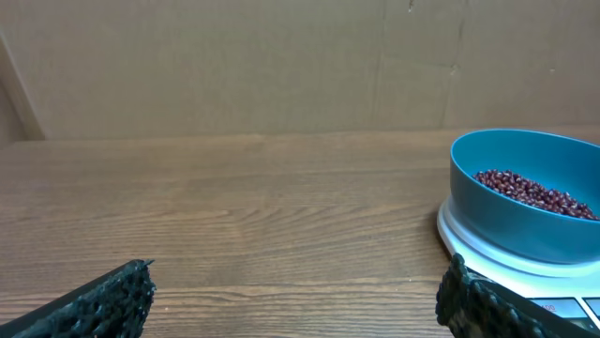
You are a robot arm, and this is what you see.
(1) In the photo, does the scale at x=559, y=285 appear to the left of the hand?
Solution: No
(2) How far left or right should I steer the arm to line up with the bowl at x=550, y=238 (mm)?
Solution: right: 195
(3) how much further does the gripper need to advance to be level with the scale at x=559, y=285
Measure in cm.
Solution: 12.0
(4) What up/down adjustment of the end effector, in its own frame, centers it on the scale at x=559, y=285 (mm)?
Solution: down: 132
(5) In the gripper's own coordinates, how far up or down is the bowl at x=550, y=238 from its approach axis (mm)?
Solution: down: 78
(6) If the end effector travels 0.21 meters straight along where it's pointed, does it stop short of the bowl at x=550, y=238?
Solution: No
